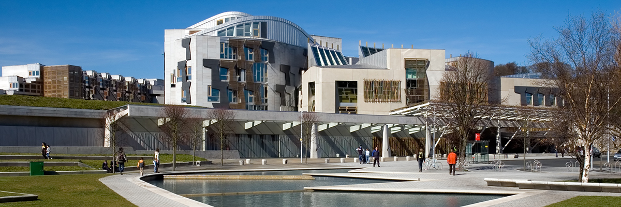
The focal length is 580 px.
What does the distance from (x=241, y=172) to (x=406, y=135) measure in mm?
35272

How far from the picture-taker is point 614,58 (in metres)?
22.8

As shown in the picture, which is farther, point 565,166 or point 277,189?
point 565,166

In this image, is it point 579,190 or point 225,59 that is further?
point 225,59

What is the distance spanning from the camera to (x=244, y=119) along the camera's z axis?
5291 cm

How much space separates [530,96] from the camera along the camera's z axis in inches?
3044

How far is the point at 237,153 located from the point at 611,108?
3645 centimetres

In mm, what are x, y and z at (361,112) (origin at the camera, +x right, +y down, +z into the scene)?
(6071, 1079, 68500)

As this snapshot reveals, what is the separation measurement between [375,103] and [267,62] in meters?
15.2

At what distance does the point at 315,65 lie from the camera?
253ft

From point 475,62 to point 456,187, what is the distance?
1598cm

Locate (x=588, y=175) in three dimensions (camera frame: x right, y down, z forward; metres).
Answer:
(10.42, 2.69, 21.59)

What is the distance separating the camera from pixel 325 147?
60719 mm

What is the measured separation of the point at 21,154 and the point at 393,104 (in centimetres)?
4318

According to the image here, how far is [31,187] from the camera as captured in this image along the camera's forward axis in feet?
66.0

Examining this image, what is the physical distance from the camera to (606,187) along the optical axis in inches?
776

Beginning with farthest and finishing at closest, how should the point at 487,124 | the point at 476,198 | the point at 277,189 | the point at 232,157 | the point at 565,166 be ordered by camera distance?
the point at 487,124
the point at 232,157
the point at 565,166
the point at 277,189
the point at 476,198

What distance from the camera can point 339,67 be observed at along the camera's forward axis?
2756 inches

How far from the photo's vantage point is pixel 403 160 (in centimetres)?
5391

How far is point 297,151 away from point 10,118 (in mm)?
27335

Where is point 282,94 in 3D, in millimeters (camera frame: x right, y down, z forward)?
(-3751, -1136, 76500)

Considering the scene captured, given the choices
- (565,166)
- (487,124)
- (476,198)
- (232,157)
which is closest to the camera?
(476,198)

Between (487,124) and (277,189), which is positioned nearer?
(277,189)
